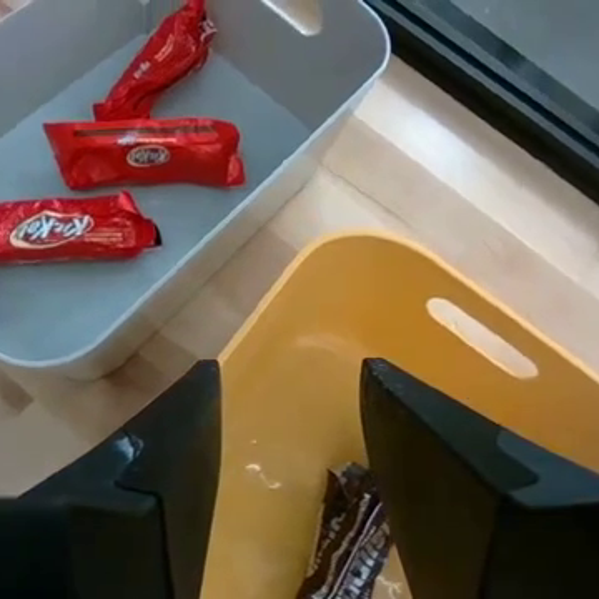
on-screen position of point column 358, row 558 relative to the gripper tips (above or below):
Below.
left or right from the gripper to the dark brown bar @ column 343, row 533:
Right.
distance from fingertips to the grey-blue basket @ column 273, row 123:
20.8 centimeters.
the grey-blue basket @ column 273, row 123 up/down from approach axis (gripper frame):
4.1 centimeters up.
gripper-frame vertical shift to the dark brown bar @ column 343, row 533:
10.1 centimeters down.
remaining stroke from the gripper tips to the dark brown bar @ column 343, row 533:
6.6 centimeters.
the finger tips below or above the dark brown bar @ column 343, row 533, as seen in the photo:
Above.
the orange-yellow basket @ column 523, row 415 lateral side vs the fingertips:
Right.
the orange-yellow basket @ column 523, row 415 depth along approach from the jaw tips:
8.6 centimeters.
